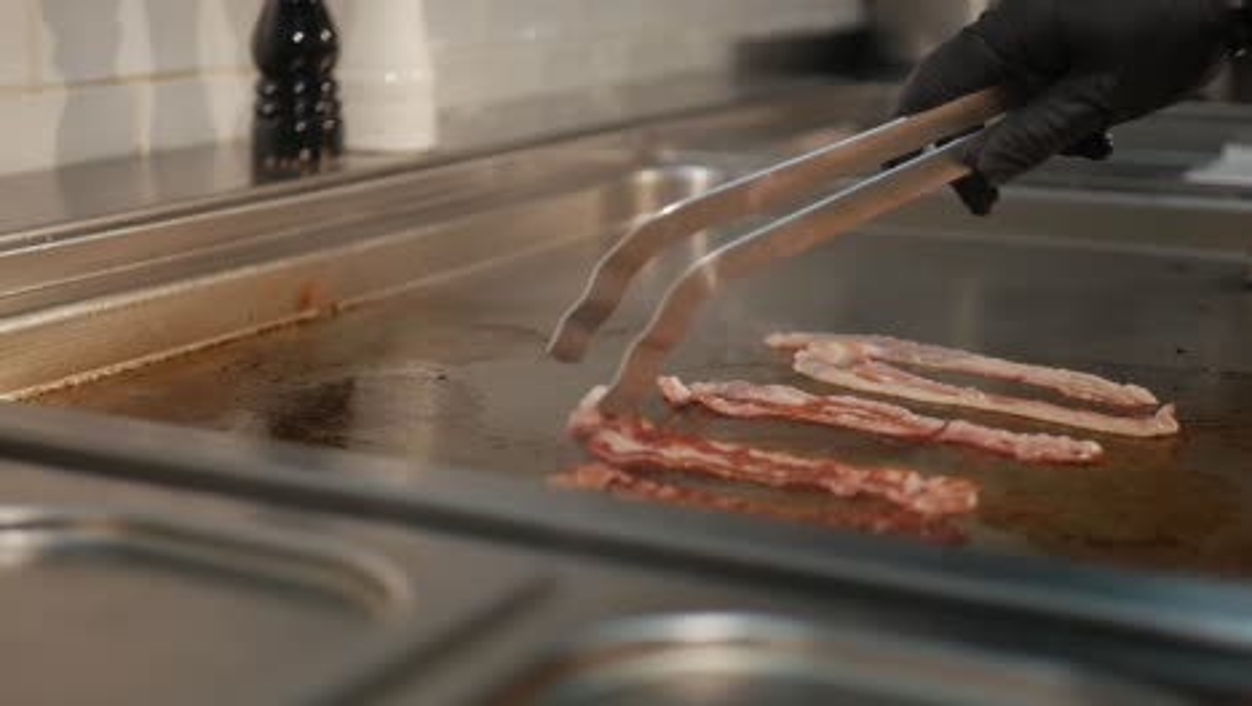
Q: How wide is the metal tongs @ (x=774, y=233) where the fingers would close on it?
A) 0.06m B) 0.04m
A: B
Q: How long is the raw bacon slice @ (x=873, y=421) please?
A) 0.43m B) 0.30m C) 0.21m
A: C
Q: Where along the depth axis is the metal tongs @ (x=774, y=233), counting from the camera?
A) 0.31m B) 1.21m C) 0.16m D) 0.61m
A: B
